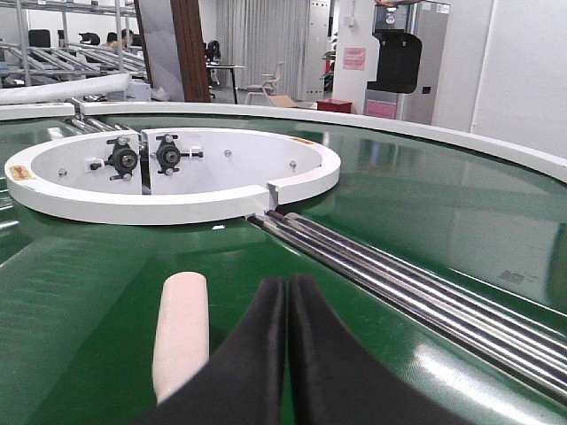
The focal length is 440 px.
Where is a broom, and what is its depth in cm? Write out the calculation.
Location: (182, 332)
Edge pixels: (155, 335), (209, 340)
Size in pixels = √((209 - 155)² + (340 - 335)²) = 54 px
Actual size ≈ 4.2 cm
Distance = focal length × actual size / size in pixels = 440 × 4.2 / 54 = 34.2 cm
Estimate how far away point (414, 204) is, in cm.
79.7
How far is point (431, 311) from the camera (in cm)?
46.0
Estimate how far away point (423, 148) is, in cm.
126.9
